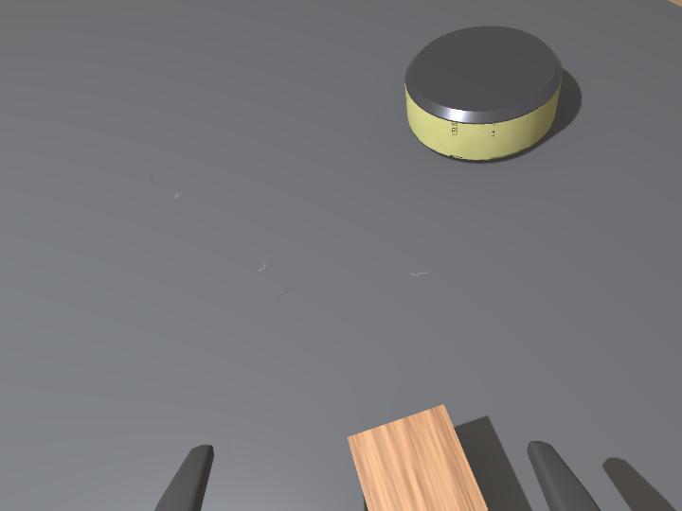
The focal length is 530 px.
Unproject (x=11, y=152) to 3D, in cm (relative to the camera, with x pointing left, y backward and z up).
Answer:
(23.4, -37.7, 7.3)

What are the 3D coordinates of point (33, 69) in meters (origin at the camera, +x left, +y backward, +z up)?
(0.256, -0.442, 0.155)

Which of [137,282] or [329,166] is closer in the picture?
[137,282]

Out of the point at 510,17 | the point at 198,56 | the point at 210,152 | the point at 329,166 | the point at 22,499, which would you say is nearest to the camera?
the point at 22,499

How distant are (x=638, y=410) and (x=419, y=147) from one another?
0.584ft

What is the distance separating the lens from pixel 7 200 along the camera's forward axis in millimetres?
347

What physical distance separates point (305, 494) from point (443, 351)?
0.273 ft

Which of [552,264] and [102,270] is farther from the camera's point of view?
[102,270]

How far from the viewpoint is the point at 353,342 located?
24.6cm

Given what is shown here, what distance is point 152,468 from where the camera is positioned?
0.226 meters

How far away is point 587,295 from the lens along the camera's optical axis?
0.240 metres

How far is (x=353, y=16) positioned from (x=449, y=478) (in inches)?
13.79

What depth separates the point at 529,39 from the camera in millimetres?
300

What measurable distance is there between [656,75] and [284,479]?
30.7 centimetres

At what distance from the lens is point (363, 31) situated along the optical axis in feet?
1.294

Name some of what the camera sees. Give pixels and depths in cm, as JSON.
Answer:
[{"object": "can", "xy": [482, 93], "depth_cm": 27.9}, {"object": "block", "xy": [415, 466], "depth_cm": 17.5}]

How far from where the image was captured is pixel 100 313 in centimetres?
28.0

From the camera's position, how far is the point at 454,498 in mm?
168
